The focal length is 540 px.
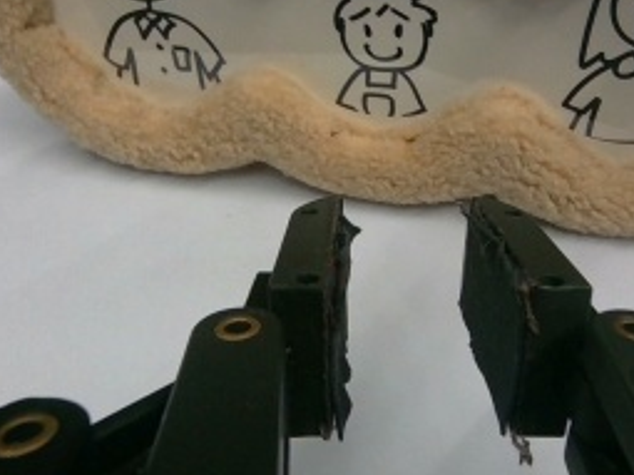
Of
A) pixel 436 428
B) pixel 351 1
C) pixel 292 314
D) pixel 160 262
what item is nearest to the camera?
pixel 292 314

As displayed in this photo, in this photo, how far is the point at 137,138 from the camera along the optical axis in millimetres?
213

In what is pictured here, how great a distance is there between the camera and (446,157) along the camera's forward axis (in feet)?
0.608

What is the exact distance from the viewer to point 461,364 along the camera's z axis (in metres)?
0.162

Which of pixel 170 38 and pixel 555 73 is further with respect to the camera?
pixel 170 38

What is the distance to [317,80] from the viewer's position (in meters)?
0.192

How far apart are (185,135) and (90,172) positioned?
0.049 m

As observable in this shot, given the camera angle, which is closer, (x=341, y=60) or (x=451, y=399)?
(x=451, y=399)

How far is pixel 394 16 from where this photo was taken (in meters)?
0.173

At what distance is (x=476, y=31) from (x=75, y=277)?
0.159 meters

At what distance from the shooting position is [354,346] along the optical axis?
6.66 inches

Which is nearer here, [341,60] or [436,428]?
[436,428]

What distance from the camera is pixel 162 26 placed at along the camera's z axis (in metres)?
0.196

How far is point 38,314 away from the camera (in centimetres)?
18.6

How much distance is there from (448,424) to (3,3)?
0.665ft

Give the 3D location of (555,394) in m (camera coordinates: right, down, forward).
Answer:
(0.032, 0.021, 0.070)

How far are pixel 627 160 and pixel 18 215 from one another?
0.225 meters

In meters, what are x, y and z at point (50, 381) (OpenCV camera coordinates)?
(-0.080, 0.044, 0.171)

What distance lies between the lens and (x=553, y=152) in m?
0.175

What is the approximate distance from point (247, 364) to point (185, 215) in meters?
0.149

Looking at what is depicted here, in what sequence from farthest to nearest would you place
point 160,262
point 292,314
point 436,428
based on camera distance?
1. point 160,262
2. point 436,428
3. point 292,314

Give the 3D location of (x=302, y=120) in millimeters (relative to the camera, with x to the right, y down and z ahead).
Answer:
(-5, -42, 194)
